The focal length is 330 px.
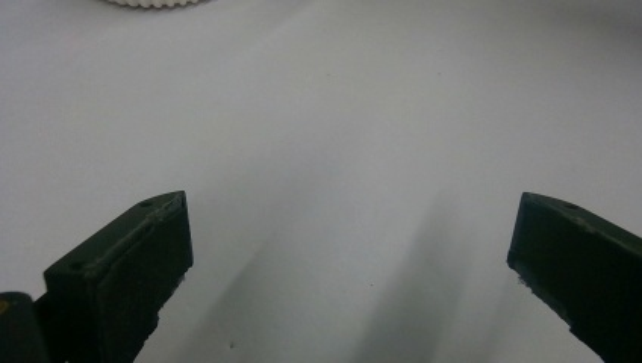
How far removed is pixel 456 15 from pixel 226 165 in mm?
187

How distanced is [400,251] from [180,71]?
143 millimetres

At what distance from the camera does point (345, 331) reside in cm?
11.1

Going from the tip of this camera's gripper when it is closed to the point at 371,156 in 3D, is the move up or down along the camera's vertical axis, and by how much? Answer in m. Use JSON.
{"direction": "up", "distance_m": 0.019}

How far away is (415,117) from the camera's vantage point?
16.8 cm

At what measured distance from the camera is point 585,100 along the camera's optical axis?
0.604 ft

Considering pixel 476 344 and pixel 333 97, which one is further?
pixel 333 97

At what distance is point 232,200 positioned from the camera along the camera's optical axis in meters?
0.135

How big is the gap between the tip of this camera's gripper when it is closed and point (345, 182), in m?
0.031

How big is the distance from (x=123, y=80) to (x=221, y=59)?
51 mm

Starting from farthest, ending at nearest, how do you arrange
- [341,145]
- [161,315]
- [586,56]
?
1. [586,56]
2. [341,145]
3. [161,315]

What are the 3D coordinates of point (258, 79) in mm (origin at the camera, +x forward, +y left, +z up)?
(175, 34, 54)

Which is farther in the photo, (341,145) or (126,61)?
(126,61)

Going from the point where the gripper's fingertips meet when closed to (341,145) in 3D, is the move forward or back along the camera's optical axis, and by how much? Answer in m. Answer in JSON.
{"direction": "forward", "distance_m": 0.041}

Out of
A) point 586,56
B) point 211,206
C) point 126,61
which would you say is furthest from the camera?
point 586,56

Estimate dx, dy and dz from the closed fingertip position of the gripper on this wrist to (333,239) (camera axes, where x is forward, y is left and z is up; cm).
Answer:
(1.5, 0.5, -1.5)

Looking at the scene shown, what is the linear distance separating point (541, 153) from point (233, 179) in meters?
0.148

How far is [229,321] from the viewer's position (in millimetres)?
110

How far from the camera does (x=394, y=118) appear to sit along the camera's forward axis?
0.545 feet

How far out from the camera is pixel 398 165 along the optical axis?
151 millimetres

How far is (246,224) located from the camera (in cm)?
13.0

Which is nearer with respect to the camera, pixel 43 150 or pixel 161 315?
pixel 161 315

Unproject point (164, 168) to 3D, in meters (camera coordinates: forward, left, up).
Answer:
(0.141, 0.067, 0.006)

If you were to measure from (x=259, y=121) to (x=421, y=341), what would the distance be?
11.5 centimetres

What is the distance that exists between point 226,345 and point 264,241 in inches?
1.48

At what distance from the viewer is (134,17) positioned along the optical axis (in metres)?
0.195

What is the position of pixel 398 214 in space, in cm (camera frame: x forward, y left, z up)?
(13.7, -3.2, -1.3)
